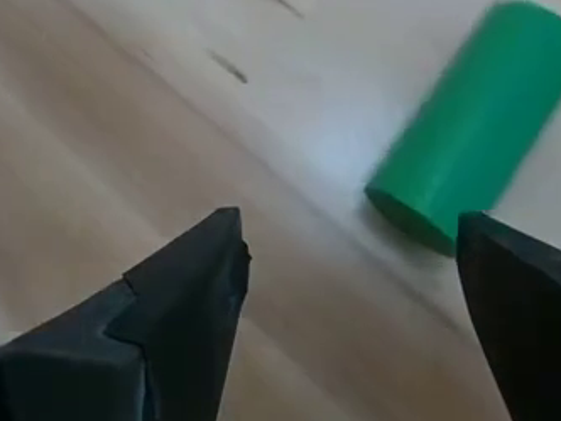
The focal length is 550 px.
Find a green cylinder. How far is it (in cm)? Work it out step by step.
Position in the image: (452, 163)
Edge pixels: (432, 91), (525, 153)
Apparent size = √((525 − 432)² + (153 − 91)²) = 112 px
Real size ≈ 2.8 cm
Depth = focal length × real size / apparent size = 550 × 2.8 / 112 = 13.8 cm
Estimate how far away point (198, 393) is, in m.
0.079
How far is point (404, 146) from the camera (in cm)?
13.7
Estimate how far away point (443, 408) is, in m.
0.141
